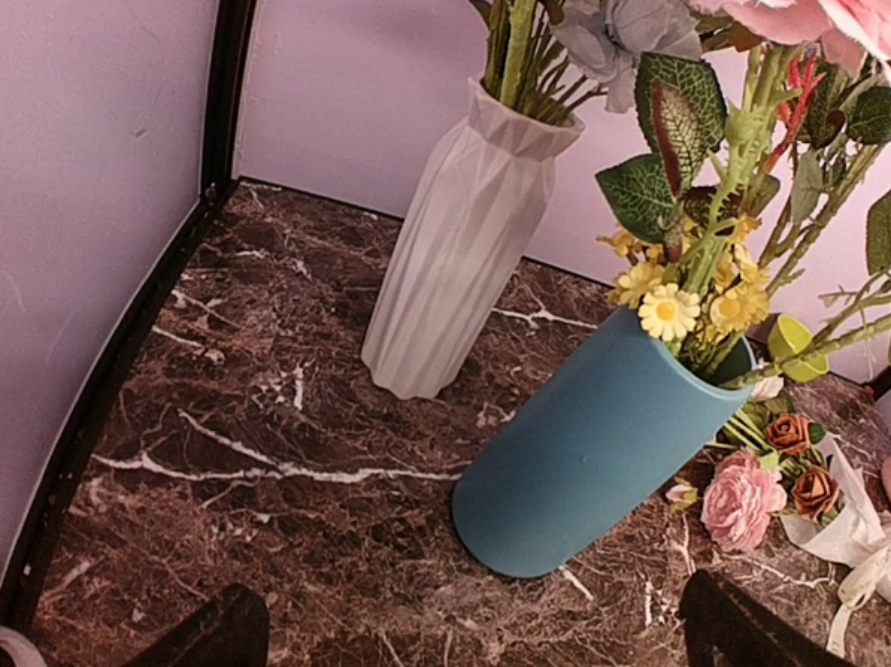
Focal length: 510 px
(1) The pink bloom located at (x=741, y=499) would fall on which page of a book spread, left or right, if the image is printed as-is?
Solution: right
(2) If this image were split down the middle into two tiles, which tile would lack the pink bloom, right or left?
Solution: left
